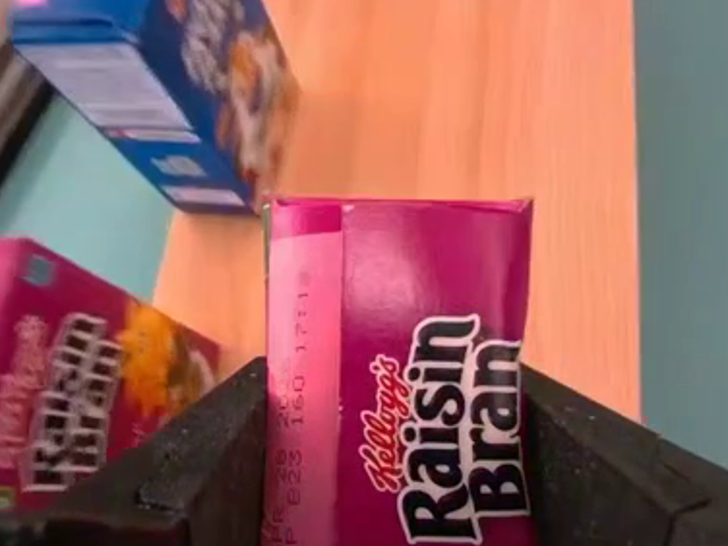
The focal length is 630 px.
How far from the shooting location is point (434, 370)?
3.34 inches

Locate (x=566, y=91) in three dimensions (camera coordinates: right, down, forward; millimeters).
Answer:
(85, -76, 268)

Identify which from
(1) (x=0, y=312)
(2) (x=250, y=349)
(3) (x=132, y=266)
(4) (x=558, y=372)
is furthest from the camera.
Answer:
(3) (x=132, y=266)

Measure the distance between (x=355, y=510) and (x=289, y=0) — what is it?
28.5 cm

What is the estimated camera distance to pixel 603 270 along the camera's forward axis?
0.790 feet

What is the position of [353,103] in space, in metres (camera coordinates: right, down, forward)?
(-0.005, -0.076, 0.284)

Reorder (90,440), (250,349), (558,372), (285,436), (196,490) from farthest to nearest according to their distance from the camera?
(250,349) > (558,372) > (90,440) > (285,436) > (196,490)

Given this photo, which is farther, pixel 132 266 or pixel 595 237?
pixel 132 266

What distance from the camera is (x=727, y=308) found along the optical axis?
268 mm

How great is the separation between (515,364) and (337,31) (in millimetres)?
249

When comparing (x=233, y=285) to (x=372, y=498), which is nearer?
(x=372, y=498)

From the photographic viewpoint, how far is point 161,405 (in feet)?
0.667

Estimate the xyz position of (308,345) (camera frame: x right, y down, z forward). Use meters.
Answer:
(-0.008, 0.010, 0.087)

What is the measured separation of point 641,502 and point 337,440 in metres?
0.037

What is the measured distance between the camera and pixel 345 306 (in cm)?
8.7

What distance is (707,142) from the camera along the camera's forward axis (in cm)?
29.4

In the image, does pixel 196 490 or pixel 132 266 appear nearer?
pixel 196 490

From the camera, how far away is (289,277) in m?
0.090

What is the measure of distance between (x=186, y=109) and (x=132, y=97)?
0.054ft

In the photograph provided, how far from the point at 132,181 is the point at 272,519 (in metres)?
0.290

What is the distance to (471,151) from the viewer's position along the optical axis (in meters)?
0.266

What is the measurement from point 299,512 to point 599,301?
0.183m

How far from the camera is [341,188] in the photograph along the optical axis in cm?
27.0
